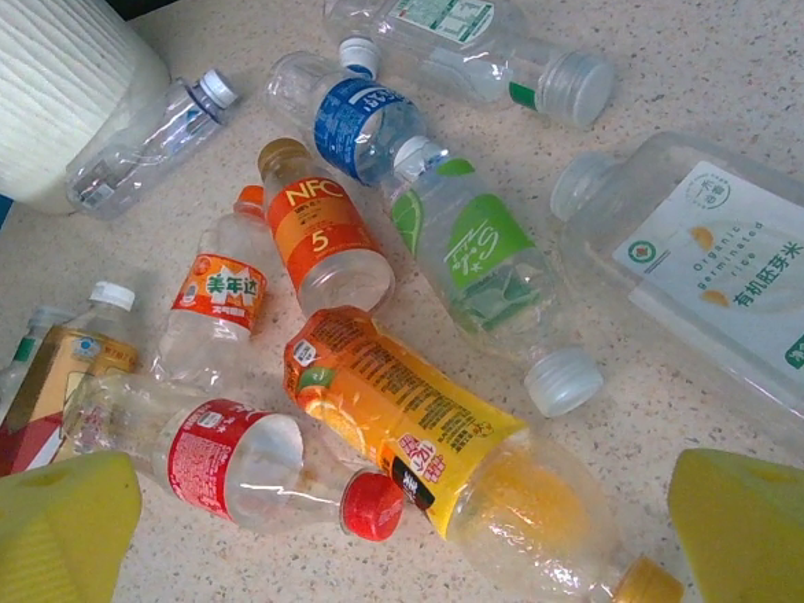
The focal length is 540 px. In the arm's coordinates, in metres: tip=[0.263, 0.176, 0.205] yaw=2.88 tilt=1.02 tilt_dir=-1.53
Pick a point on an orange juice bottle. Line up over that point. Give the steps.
Orange juice bottle: at (500, 489)
Spot straight below the gripper: (565, 524)
Offset right in the image ≈ -0.022 m
Offset up in the image ≈ 0.014 m
Image right, in the arm's axes = (cos(yaw), sin(yaw)) = (cos(2.88), sin(2.88)) = (-0.966, 0.259)
Image up, in the arm's axes = (-sin(yaw), cos(yaw)) = (-0.259, -0.966)
Move = offset right * image right + offset up * image up = -0.022 * (-0.966, 0.259) + 0.014 * (-0.259, -0.966) = (0.018, -0.019) m
Goal = tip + move = (0.263, 0.176) + (0.018, -0.019) = (0.281, 0.157) m
Distance to move = sqrt(0.018^2 + (-0.019)^2) = 0.026 m
Lined up to begin with (within 0.02 m)? 0.026 >= 0.02, so no
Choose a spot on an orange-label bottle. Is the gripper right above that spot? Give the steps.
Orange-label bottle: at (314, 221)
Spot straight below the gripper: (565, 524)
Offset right in the image ≈ -0.117 m
Offset up in the image ≈ 0.166 m
Image right, in the arm's axes = (cos(yaw), sin(yaw)) = (cos(2.88), sin(2.88)) = (-0.966, 0.259)
Image up, in the arm's axes = (-sin(yaw), cos(yaw)) = (-0.259, -0.966)
Move = offset right * image right + offset up * image up = -0.117 * (-0.966, 0.259) + 0.166 * (-0.259, -0.966) = (0.070, -0.191) m
Goal = tip + move = (0.263, 0.176) + (0.070, -0.191) = (0.333, -0.015) m
Distance to move = sqrt(0.070^2 + (-0.191)^2) = 0.203 m
Lined up (within 0.02 m)? 0.203 >= 0.02, so no
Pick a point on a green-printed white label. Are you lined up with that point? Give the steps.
Green-printed white label: at (457, 18)
Spot straight below the gripper: (565, 524)
Offset right in the image ≈ -0.018 m
Offset up in the image ≈ 0.287 m
Image right, in the arm's axes = (cos(yaw), sin(yaw)) = (cos(2.88), sin(2.88)) = (-0.966, 0.259)
Image up, in the arm's axes = (-sin(yaw), cos(yaw)) = (-0.259, -0.966)
Move = offset right * image right + offset up * image up = -0.018 * (-0.966, 0.259) + 0.287 * (-0.259, -0.966) = (-0.057, -0.282) m
Goal = tip + move = (0.263, 0.176) + (-0.057, -0.282) = (0.206, -0.106) m
Distance to move = sqrt((-0.057)^2 + (-0.282)^2) = 0.288 m
Lined up (within 0.02 m)? 0.288 >= 0.02, so no
